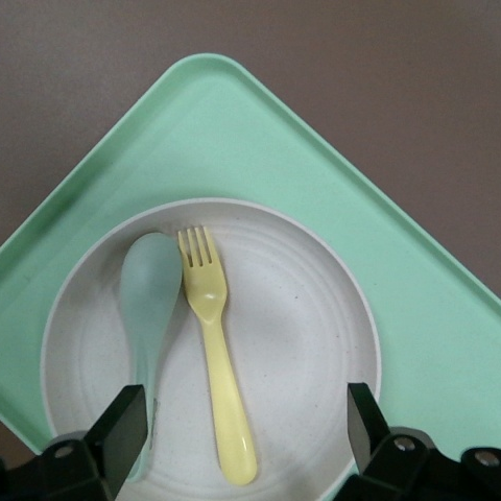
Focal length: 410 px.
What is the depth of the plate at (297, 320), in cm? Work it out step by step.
True size: about 19.5 cm
Opposite edges: (42, 349), (379, 349)
Apparent size = 379 - 42 = 337 px
Distance from the camera = focal length * true size / apparent size = 410 * 19.5 / 337 = 23.7 cm
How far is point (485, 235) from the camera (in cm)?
26.8
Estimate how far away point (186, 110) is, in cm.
26.8
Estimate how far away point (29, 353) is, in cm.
25.9
